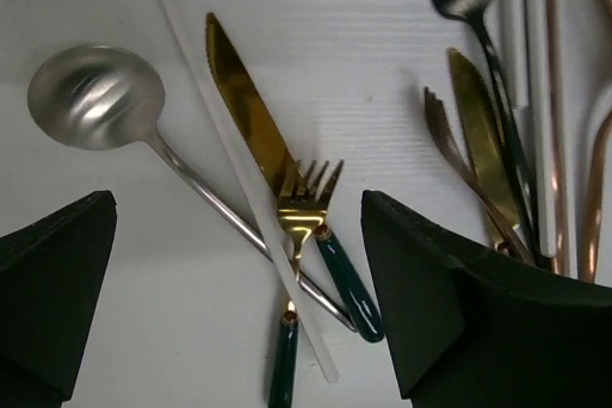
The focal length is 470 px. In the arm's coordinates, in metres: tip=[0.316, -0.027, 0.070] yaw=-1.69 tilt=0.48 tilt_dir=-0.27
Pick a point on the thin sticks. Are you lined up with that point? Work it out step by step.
Thin sticks: pixel (226, 137)
Spot straight below the gripper: (228, 131)
Offset right in the picture ≈ -0.002 m
Offset up in the picture ≈ -0.003 m
Picture right, in the arm's axes = (cos(yaw), sin(yaw)) = (cos(-1.69), sin(-1.69)) = (-0.119, -0.993)
Picture up, in the arm's axes = (-sin(yaw), cos(yaw)) = (0.993, -0.119)
Move = offset right · picture right + offset up · picture up = -0.002 · (-0.119, -0.993) + (-0.003) · (0.993, -0.119) = (-0.003, 0.002) m
New position = tip + move = (0.316, -0.027) + (-0.003, 0.002) = (0.313, -0.025) m
Distance to move = √((-0.003)² + 0.002²) = 0.004 m
Lined up (within 0.02 m)? 0.004 < 0.02, so yes
